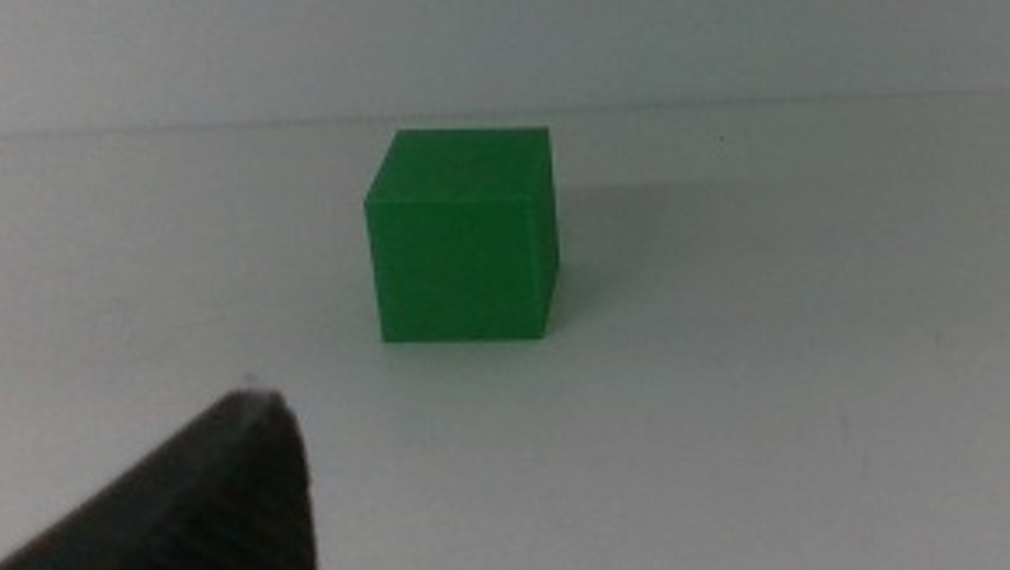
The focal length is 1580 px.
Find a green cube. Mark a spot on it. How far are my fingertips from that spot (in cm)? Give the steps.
Where the fingertips would meet: pixel (794, 509), depth ≈ 11.9 cm
Green cube: pixel (463, 232), depth ≈ 47.9 cm
Forward = object depth − fingertip depth = 47.9 − 11.9 = 36.0 cm
Right of the fingertips ≈ -8.0 cm
Down from the fingertips ≈ 1.2 cm
Distance = √(forward² + right² + down²) = √(36.0² + (-8.0)² + 1.2²) = 36.9 cm
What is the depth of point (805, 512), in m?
0.42
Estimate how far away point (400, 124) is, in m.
0.66
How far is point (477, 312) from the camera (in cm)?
49.2
